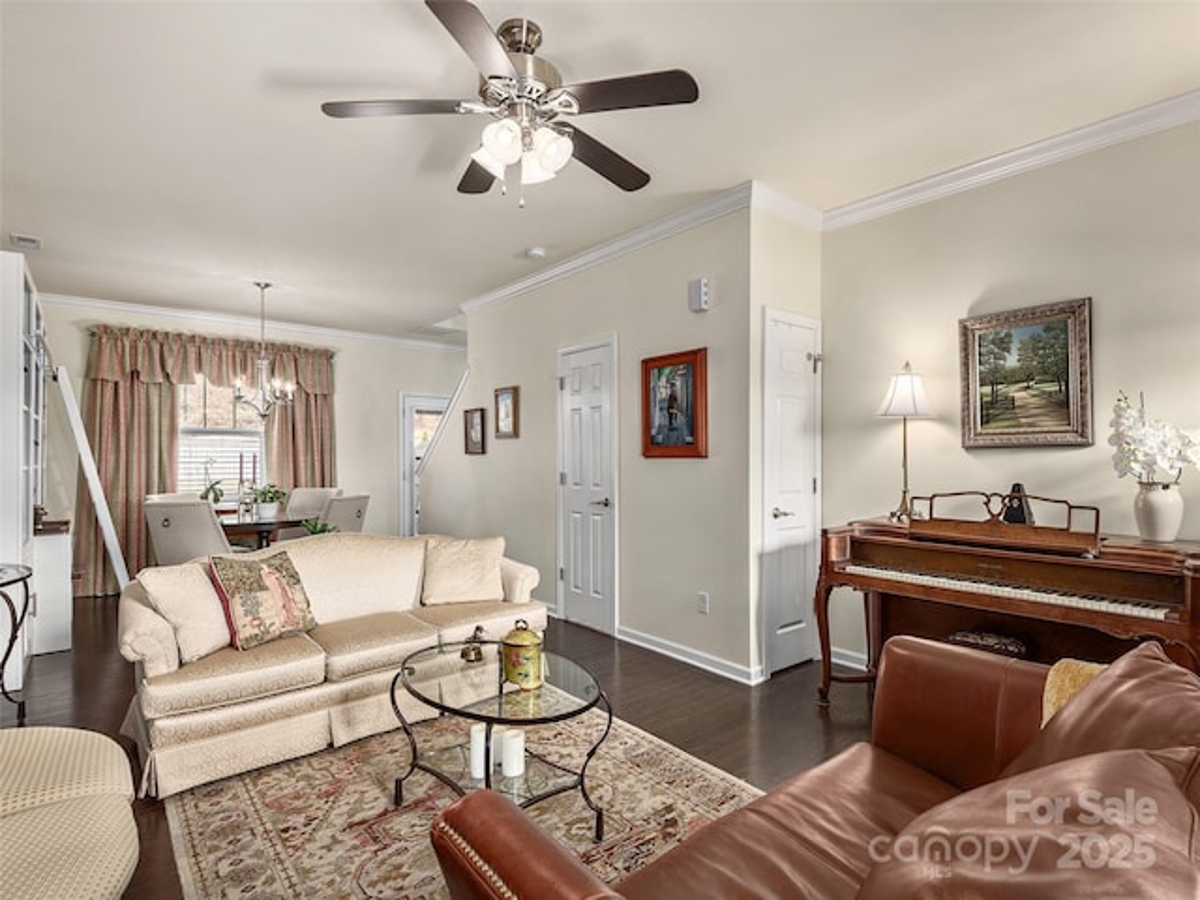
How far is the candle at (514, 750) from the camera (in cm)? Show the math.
Edge pixels: (512, 728), (512, 778)
Actual size ≈ 17.3 cm
Size in pixels = 778 - 728 = 50 px
Focal length ≈ 650 px
Distance = focal length * actual size / size in pixels = 650 * 17.3 / 50 = 224.9 cm
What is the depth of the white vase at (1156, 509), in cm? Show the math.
Edge pixels: (1159, 482), (1160, 543)
Actual size ≈ 23.6 cm
Size in pixels = sqrt((1160 - 1159)^2 + (543 - 482)^2) = 61 px
Distance = focal length * actual size / size in pixels = 650 * 23.6 / 61 = 251.5 cm
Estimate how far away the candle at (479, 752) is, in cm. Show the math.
Edge pixels: (478, 723), (477, 780)
Actual size ≈ 19.4 cm
Size in pixels = sqrt((478 - 477)^2 + (780 - 723)^2) = 57 px
Distance = focal length * actual size / size in pixels = 650 * 19.4 / 57 = 221.2 cm
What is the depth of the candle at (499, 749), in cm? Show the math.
Edge pixels: (501, 726), (494, 768)
Actual size ≈ 15.3 cm
Size in pixels = sqrt((501 - 494)^2 + (768 - 726)^2) = 43 px
Distance = focal length * actual size / size in pixels = 650 * 15.3 / 43 = 231.3 cm
